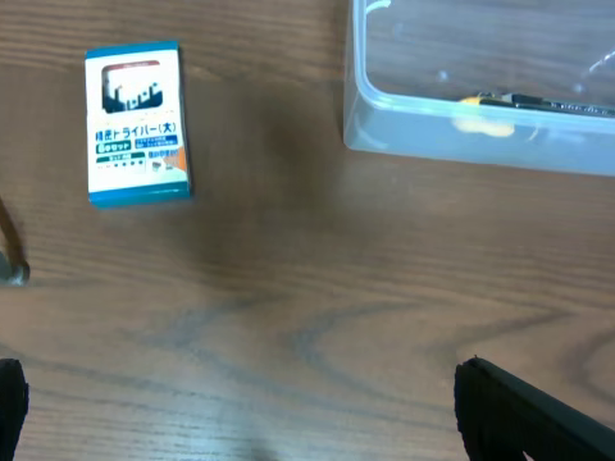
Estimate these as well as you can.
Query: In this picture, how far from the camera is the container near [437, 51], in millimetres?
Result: I'd estimate 369 mm.
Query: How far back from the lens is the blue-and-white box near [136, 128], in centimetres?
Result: It's 32.5 cm away.
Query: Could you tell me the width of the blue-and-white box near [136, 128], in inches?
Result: The blue-and-white box near [136, 128]: about 3.0 in.
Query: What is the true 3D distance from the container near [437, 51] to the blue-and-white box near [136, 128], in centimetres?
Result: Roughly 27.1 cm in a straight line.
